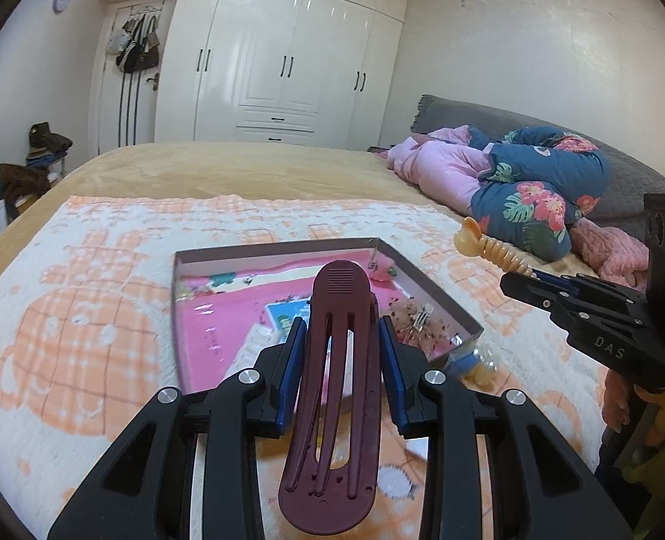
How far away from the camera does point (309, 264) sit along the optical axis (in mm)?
385

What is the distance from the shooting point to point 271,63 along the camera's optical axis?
1.953 m

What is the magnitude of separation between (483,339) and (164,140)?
2701 mm

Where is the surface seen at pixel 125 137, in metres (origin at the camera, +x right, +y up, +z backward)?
(-2.279, 1.402, -2.077)

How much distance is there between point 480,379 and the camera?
9.45 inches

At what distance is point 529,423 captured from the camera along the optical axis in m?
0.051

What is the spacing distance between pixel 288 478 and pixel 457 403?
0.059 meters

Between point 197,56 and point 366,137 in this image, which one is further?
point 366,137

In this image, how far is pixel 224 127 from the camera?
7.032ft

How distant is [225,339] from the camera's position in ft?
0.811

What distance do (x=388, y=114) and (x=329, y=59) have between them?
0.899 metres

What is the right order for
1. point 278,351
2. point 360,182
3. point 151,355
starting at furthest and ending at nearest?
point 360,182, point 151,355, point 278,351

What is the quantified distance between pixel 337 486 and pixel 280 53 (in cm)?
282.1

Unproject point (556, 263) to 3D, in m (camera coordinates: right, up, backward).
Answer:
(0.677, 0.012, -0.626)

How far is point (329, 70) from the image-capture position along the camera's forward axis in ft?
7.180

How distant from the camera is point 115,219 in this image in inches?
15.37

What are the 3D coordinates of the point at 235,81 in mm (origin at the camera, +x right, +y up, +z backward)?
(-897, 1692, -1929)

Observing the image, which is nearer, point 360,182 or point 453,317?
point 453,317

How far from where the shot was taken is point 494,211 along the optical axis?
68.4 centimetres

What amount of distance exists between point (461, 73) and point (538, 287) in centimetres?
245.8

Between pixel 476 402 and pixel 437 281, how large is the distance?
0.364m

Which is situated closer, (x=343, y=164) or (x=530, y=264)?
(x=530, y=264)

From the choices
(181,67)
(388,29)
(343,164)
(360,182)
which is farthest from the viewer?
(388,29)
